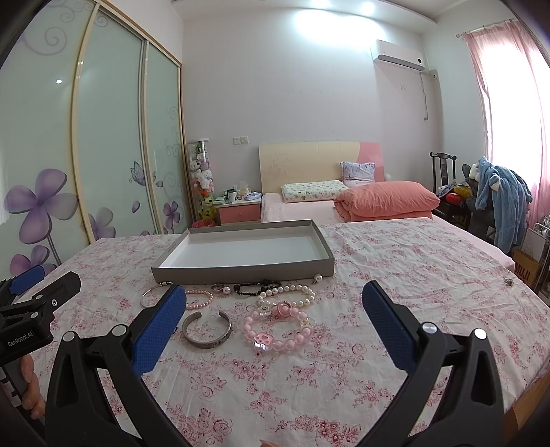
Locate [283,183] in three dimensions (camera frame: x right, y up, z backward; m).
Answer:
(0.093, 0.444, -2.368)

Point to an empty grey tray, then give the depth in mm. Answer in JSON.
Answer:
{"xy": [241, 272], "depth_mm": 333}

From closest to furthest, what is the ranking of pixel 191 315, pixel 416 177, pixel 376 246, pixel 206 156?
pixel 191 315 → pixel 376 246 → pixel 206 156 → pixel 416 177

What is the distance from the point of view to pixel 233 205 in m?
2.15

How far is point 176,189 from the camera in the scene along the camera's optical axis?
2.08 m

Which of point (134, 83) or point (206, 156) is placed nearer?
point (134, 83)

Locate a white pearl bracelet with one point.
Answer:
(287, 296)

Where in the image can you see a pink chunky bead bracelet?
(277,333)

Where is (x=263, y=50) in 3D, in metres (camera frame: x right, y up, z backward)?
(-0.134, 2.099, -1.937)

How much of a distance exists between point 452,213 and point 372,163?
1117 mm

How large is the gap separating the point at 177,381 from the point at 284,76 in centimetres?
269.5

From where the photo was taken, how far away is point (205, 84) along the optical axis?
6.736ft

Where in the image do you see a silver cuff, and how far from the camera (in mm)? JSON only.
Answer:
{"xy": [207, 329], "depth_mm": 243}

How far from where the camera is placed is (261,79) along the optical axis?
6.798 feet

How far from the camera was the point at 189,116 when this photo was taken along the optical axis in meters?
2.17

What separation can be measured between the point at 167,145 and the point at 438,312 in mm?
2310

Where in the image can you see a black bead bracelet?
(256, 287)

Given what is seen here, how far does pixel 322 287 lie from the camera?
0.32m

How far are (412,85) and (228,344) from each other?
341.0 cm

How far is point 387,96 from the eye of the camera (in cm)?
211.8

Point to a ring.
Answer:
(217,286)

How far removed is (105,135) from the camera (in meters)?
0.97

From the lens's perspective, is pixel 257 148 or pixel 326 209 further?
pixel 257 148
